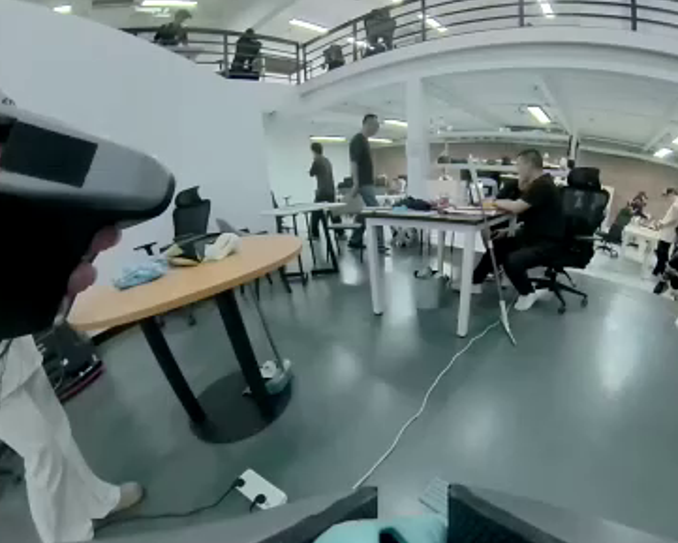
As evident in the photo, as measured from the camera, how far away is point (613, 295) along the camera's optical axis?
199.7 cm

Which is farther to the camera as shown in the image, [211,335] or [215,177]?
[215,177]

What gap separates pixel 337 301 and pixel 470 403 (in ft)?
4.87

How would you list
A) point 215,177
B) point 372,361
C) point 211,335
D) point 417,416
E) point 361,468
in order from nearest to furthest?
1. point 361,468
2. point 417,416
3. point 372,361
4. point 211,335
5. point 215,177

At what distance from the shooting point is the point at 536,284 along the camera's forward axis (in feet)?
6.71

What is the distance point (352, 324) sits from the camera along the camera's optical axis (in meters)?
2.02

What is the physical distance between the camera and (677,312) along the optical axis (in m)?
1.56

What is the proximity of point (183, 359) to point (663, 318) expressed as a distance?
13.226ft

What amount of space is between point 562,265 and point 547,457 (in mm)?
1549

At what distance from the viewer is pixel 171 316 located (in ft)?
8.93

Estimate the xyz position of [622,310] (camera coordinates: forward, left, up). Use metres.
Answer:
(1.704, -2.459, -0.204)

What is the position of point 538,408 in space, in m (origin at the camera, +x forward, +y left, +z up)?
(0.987, -0.908, -0.614)

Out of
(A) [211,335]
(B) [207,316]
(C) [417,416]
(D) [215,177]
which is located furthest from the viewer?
(D) [215,177]

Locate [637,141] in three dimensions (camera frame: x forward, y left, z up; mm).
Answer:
(3431, -5143, 2896)

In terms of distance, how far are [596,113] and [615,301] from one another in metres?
3.36

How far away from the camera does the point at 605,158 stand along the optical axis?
3958mm

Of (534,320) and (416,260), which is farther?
(416,260)

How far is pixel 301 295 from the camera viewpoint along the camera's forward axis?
265.0cm

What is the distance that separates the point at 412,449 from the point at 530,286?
1.63m

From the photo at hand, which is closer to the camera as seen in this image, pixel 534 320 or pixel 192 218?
pixel 534 320

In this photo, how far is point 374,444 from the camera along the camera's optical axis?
1.01 meters

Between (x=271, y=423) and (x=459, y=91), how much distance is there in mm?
4470

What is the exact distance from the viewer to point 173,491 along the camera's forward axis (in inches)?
36.14
